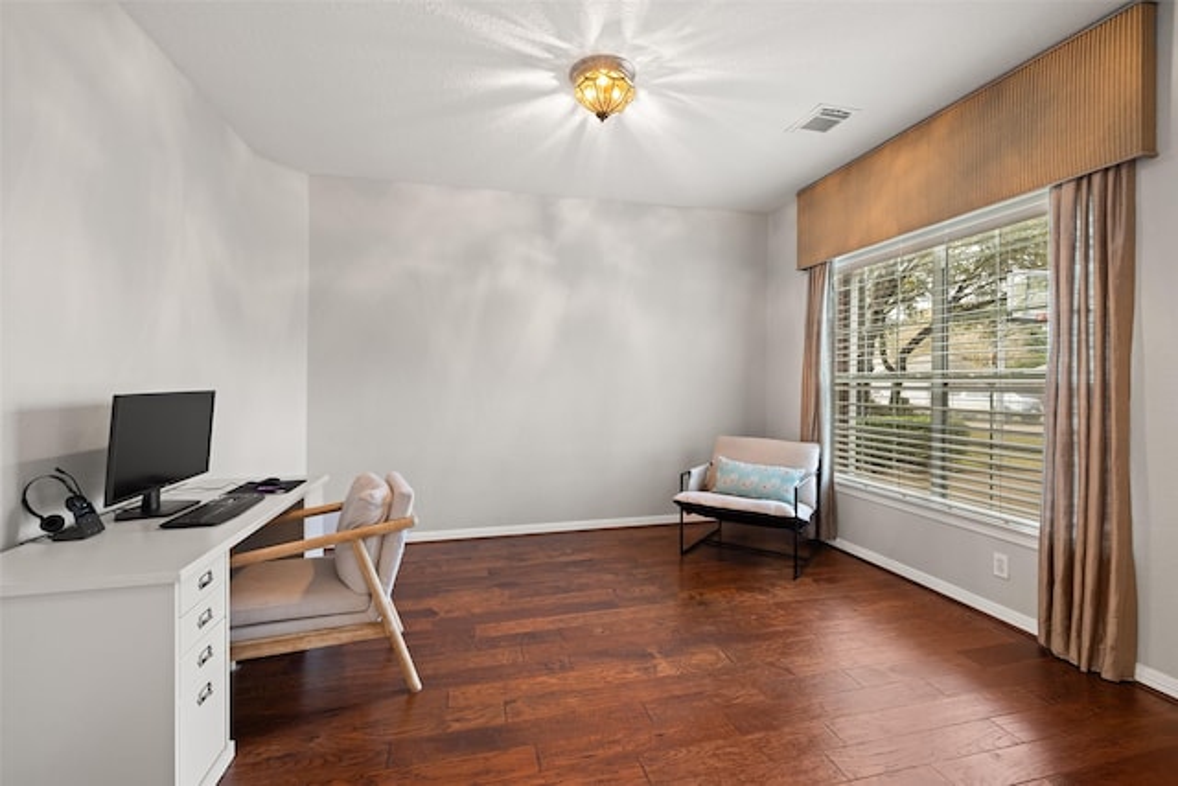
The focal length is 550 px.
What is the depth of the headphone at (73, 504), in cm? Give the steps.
Edges: (36, 476), (82, 540)
Real span parallel to the image plane ~ 25.9 cm
Span in the image = sqrt((82 - 36)**2 + (540 - 476)**2) = 79 px
Distance from the camera = focal length * real span / span in the image = 550 * 25.9 / 79 = 180.3 cm
